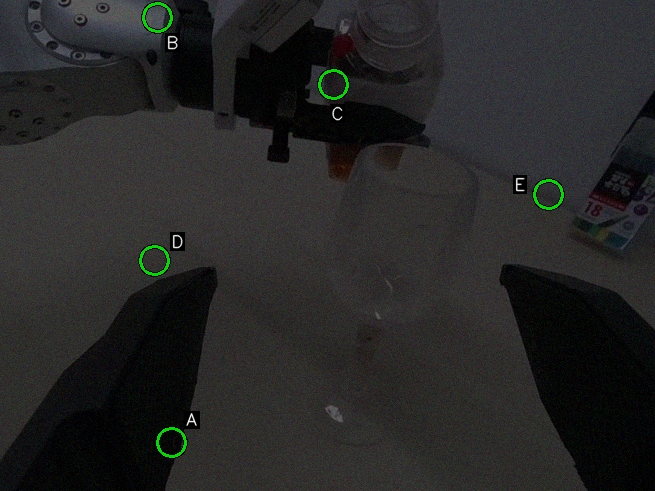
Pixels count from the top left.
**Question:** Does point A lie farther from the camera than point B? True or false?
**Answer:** False.

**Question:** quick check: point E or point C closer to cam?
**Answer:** Point C.

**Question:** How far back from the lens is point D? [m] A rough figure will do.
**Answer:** 0.37 metres.

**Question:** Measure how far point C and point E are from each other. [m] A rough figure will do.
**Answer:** 0.52 metres.

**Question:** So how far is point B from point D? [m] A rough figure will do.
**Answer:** 0.22 metres.

